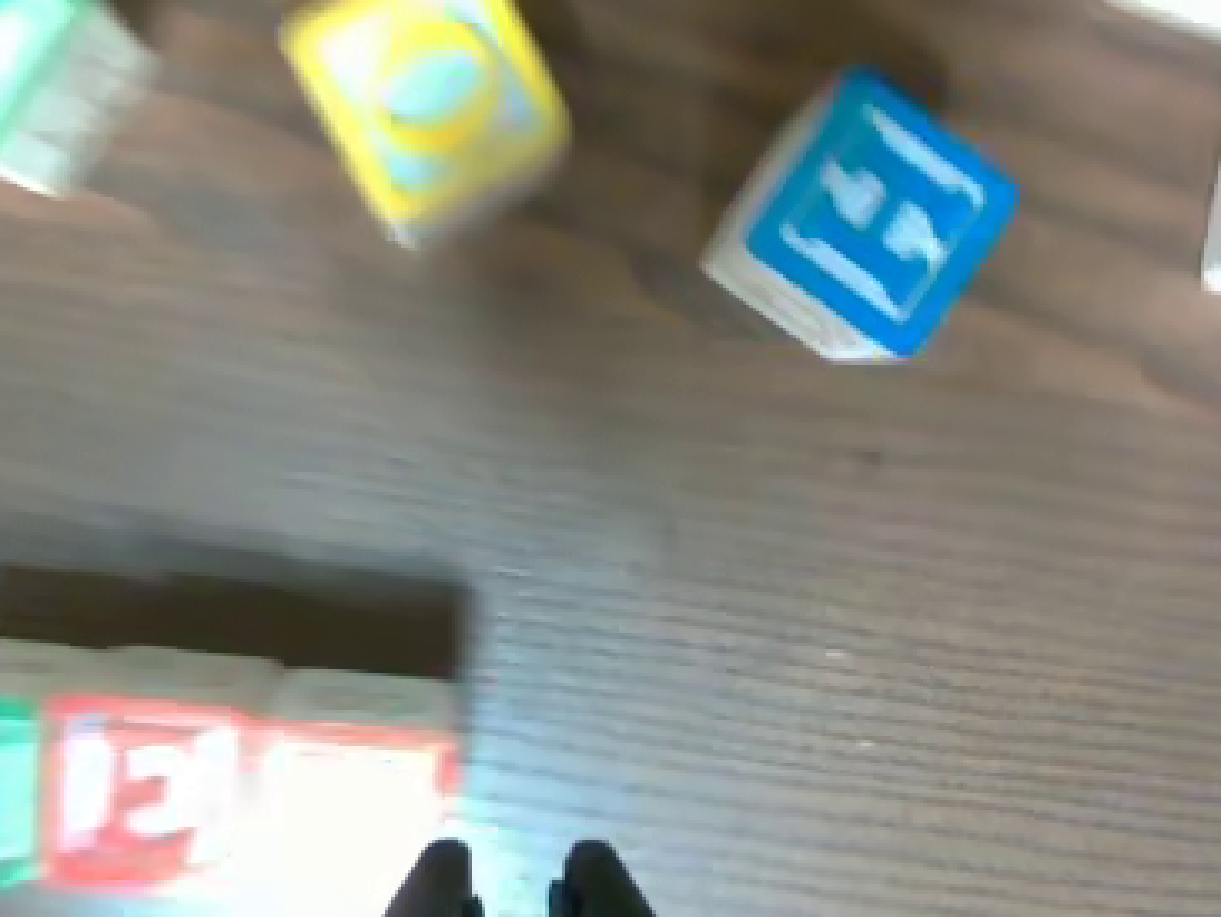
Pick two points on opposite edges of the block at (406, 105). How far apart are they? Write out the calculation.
Actual size ≈ 3.1 cm
Edges: (334, 142), (532, 43)
Size in the image = √((532 − 334)² + (142 − 43)²) = 221 px
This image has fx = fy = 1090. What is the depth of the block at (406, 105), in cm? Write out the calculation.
Depth = focal length × actual size ÷ size in the image = 1090 × 3.1 ÷ 221 = 15.3 cm
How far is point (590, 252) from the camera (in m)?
0.184
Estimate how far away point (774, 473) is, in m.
0.190
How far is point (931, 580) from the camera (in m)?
0.194
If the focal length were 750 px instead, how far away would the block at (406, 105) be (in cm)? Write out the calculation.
Depth = focal length × actual size ÷ size in the image = 750 × 3.1 ÷ 221 = 10.5 cm
